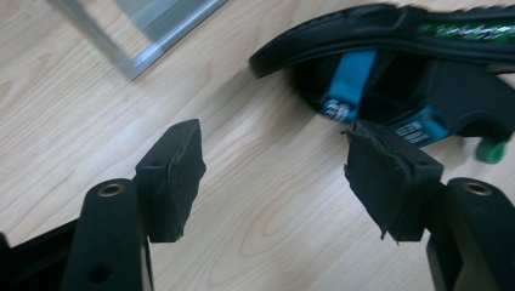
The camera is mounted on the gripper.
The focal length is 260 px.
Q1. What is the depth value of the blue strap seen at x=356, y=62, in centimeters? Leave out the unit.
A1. 13.8

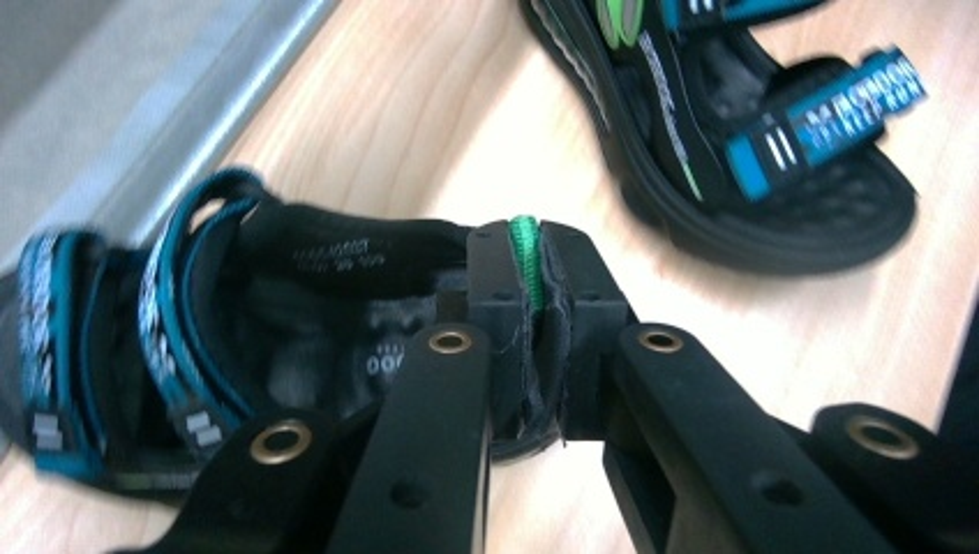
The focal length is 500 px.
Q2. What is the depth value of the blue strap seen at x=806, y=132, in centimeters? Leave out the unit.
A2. 15.3

